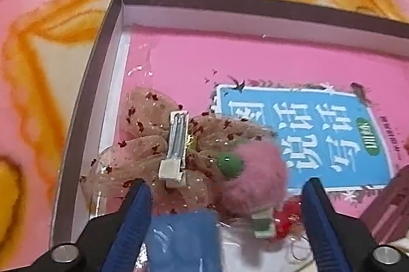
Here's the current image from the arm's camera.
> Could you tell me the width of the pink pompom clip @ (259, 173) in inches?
roughly 1.1 inches
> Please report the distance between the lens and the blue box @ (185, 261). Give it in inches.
It's 5.3 inches away.
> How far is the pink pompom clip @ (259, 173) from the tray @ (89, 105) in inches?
I get 4.1 inches.
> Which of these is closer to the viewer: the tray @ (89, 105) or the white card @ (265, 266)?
That would be the white card.
